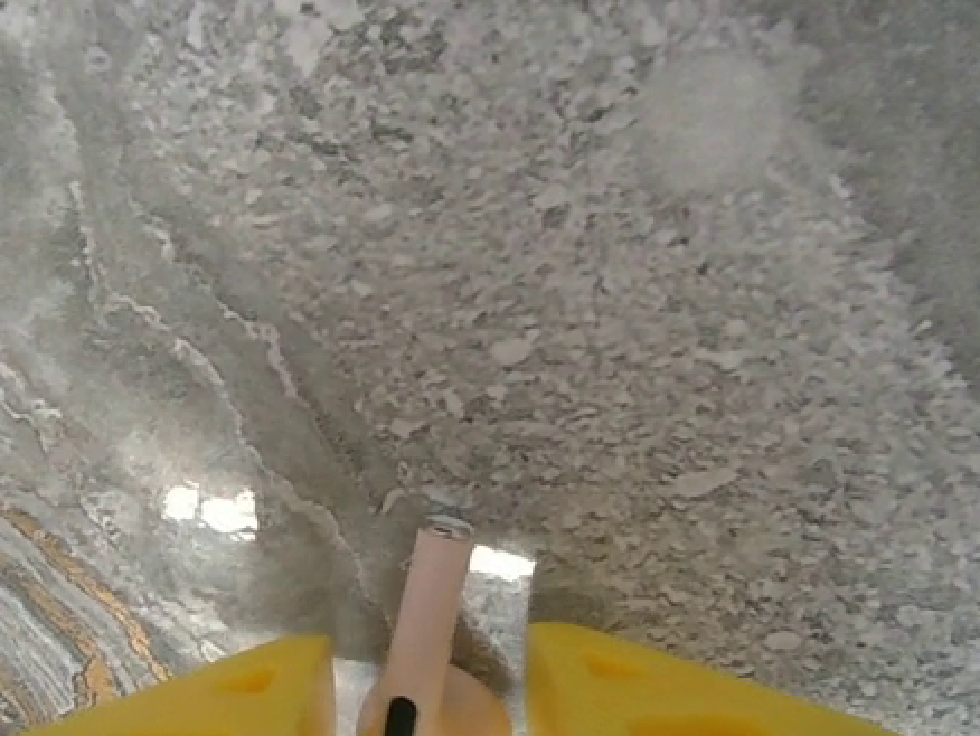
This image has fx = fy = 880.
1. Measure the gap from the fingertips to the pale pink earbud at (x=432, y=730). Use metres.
Roughly 0.006 metres
